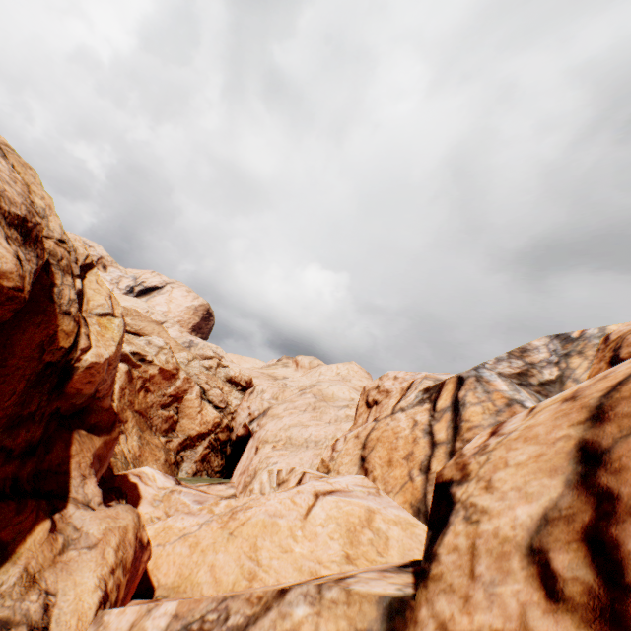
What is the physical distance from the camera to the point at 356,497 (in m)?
12.3

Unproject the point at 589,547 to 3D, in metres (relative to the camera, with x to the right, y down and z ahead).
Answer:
(2.74, 2.32, 3.16)

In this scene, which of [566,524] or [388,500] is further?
[388,500]

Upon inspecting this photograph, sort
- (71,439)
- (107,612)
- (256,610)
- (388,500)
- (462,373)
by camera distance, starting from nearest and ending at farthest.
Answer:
1. (256,610)
2. (107,612)
3. (71,439)
4. (388,500)
5. (462,373)

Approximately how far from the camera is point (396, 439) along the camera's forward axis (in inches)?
563

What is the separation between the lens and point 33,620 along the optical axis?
5.75 metres

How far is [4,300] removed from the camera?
227 inches

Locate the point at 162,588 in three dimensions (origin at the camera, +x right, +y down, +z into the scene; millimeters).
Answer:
(-4829, 8587, 9938)

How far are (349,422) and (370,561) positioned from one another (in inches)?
523

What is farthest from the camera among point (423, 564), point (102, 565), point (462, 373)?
point (462, 373)

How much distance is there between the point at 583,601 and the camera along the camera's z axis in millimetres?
2873

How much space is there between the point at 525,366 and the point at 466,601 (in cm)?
1239

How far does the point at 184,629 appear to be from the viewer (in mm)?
5457

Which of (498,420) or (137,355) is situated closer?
(498,420)

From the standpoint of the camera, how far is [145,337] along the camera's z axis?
2659 centimetres

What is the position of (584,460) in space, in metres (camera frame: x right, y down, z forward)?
(3.33, 1.80, 3.91)

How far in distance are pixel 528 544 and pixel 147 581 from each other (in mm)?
11967

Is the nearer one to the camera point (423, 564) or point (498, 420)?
point (423, 564)

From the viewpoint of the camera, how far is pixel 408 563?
21.6 ft

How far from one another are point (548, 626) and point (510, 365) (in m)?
12.9

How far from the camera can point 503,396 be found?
1130 cm

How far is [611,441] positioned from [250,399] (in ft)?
96.3

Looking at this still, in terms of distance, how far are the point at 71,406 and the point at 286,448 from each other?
1266cm
